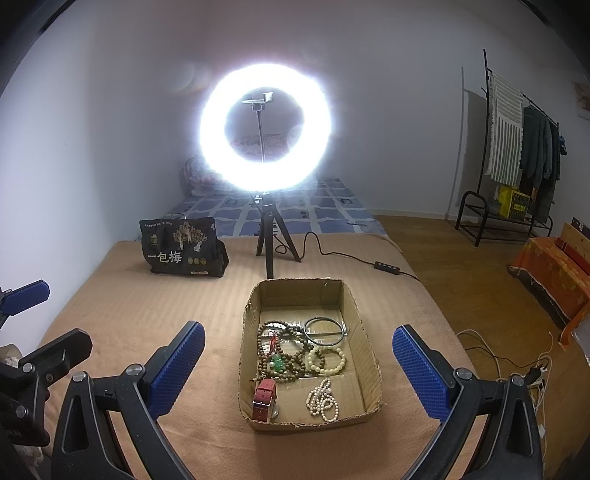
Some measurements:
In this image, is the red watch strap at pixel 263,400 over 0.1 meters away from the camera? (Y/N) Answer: Y
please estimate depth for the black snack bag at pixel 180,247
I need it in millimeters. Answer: 510 millimeters
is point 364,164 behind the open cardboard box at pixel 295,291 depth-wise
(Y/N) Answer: Y
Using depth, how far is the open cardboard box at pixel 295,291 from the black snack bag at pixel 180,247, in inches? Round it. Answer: 12 inches
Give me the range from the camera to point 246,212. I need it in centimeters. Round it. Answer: 96 centimeters
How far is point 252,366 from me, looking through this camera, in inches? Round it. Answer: 12 inches
